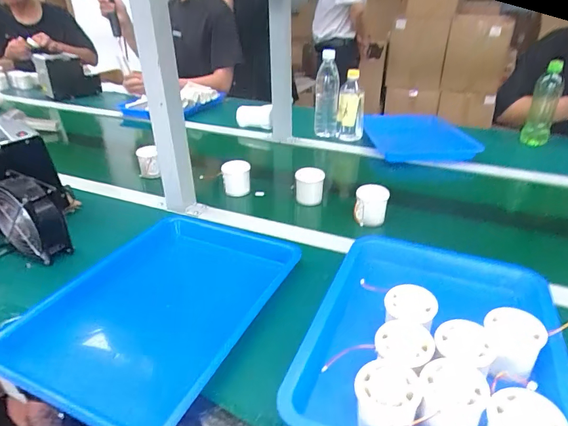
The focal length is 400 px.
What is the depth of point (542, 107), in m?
1.069
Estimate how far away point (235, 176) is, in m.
0.807
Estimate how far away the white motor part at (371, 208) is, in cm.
72.6
